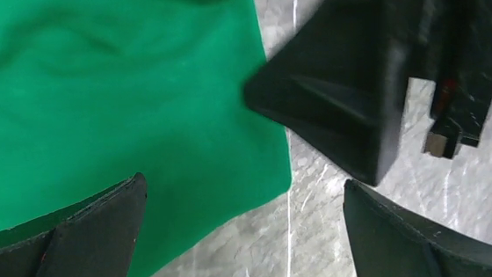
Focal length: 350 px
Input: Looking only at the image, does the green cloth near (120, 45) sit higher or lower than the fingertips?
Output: higher
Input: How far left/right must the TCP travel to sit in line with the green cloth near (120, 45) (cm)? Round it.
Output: left 7
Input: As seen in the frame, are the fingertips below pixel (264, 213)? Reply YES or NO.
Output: NO
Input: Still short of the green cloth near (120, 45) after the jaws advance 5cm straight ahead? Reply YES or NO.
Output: YES
